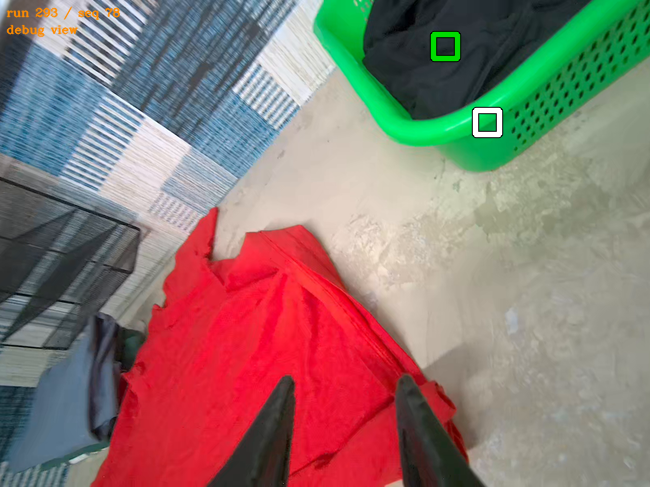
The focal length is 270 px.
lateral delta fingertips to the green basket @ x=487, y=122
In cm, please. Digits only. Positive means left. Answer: -8.0
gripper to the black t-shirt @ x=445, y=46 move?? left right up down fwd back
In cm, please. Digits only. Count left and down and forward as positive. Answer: [-9.2, -12.3, +22.4]
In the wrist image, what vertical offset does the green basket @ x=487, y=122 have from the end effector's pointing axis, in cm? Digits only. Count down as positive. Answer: -7.5
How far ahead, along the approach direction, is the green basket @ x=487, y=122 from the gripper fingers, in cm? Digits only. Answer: 10.0
